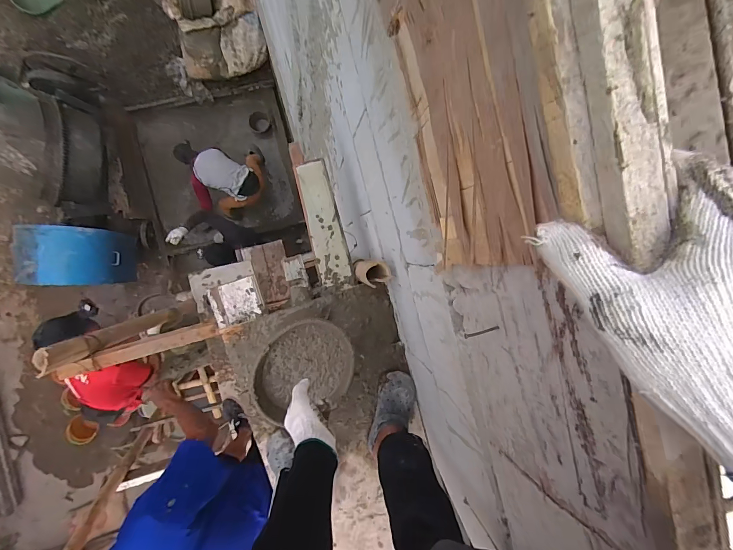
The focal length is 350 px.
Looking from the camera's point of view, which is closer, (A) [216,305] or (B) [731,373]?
(B) [731,373]

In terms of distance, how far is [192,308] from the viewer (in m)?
1.964

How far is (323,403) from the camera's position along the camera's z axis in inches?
26.44

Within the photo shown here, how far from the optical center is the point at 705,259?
17.0 cm

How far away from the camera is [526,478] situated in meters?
0.428

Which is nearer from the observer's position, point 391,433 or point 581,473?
point 581,473

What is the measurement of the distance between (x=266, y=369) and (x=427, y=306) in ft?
1.396

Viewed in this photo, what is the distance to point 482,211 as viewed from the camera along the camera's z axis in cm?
35.5

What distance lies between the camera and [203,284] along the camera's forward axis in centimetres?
191.1

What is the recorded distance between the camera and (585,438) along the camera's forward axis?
0.313 m

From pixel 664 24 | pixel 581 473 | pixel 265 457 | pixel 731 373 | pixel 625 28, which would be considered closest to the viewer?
pixel 731 373

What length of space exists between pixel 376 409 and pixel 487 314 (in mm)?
707

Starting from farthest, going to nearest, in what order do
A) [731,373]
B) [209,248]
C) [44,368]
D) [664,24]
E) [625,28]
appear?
[209,248] > [44,368] > [664,24] > [625,28] > [731,373]

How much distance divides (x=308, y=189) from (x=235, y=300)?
35.9 centimetres

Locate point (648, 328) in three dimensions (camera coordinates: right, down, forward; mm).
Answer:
(136, 26, 171)

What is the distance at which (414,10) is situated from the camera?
1.274 feet

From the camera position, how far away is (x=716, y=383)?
15.9cm

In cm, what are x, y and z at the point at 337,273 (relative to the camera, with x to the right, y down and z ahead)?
(-8.2, -0.5, 100.4)

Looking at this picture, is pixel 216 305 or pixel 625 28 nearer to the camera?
pixel 625 28

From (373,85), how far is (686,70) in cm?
48.1

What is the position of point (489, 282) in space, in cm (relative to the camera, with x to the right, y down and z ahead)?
(14.1, 0.8, 40.6)

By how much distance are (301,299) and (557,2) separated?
87.4 centimetres

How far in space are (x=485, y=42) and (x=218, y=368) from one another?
2017mm
